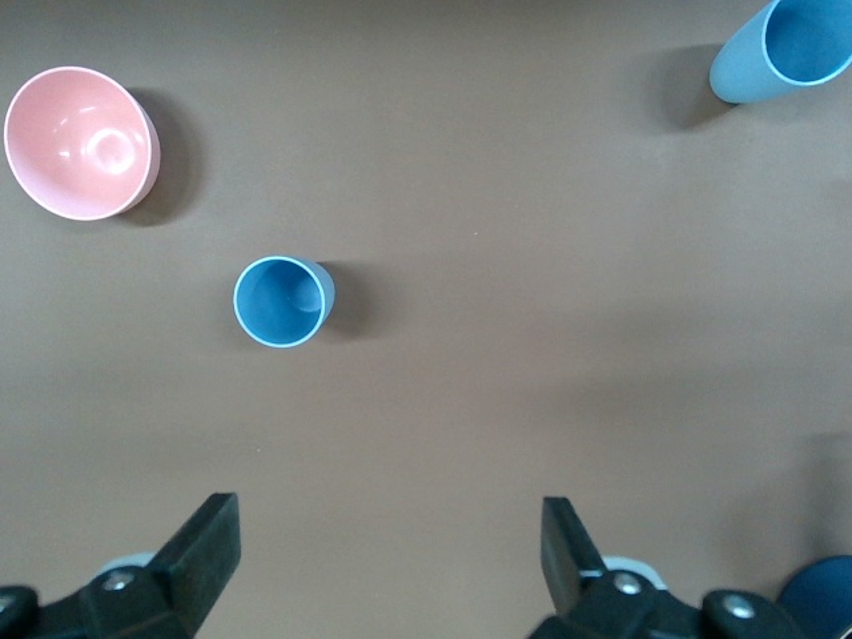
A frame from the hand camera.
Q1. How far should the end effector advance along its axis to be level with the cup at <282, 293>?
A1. 37.4 cm ahead.

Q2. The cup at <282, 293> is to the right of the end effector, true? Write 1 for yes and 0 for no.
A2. 0

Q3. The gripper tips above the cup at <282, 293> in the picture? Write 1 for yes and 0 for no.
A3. 0.

